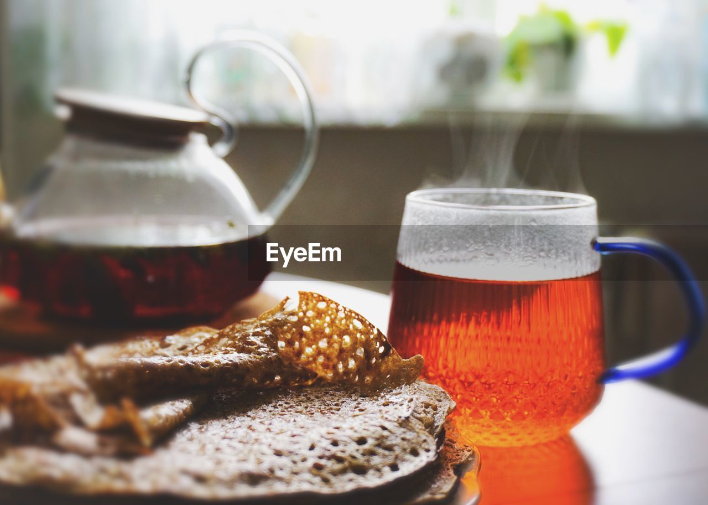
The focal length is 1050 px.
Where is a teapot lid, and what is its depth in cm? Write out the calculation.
Location: (126, 118)
Opposite edges: (56, 101), (207, 123)
Span in the image = sqrt((207 - 56)^2 + (123 - 101)^2) = 153 px
Actual span ≈ 7.8 cm
Depth = focal length * actual span / span in the image = 1050 * 7.8 / 153 = 53.5 cm
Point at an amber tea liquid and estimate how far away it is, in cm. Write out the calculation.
Location: (505, 350)
Opposite edges: (392, 305), (600, 386)
Span in the image = sqrt((600 - 392)^2 + (386 - 305)^2) = 223 px
Actual span ≈ 9.9 cm
Depth = focal length * actual span / span in the image = 1050 * 9.9 / 223 = 46.6 cm
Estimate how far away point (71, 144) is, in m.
0.540
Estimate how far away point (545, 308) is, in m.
0.459
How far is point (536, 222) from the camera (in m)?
0.461
